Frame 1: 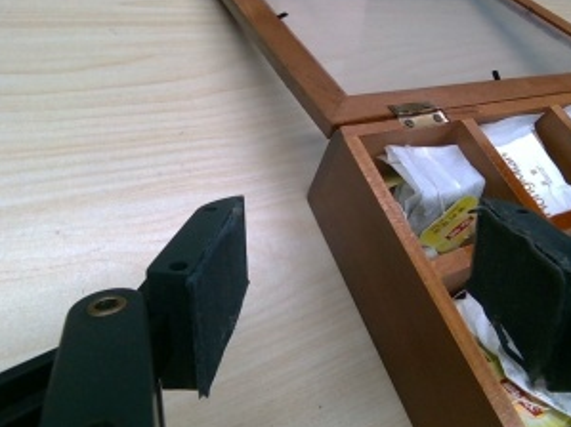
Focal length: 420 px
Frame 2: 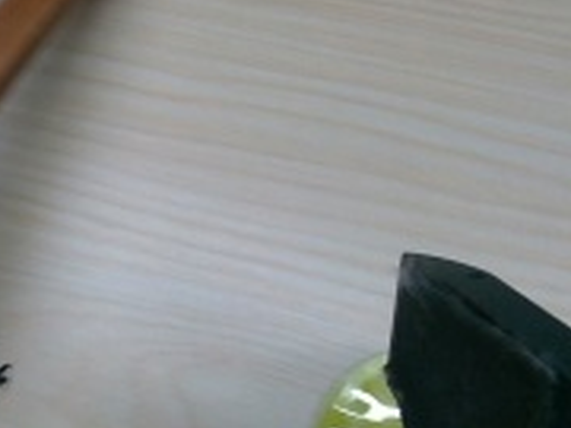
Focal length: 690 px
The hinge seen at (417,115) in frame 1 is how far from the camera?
around 178 mm
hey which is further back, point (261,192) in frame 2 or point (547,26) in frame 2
point (547,26) in frame 2
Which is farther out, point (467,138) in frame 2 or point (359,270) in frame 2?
point (467,138) in frame 2
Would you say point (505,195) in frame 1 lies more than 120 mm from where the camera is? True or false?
true
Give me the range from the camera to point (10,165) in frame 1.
around 183 mm
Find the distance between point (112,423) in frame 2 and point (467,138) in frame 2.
around 146 mm
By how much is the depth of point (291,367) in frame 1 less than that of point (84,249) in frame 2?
44 mm
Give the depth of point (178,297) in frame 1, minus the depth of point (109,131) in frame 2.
-159 mm
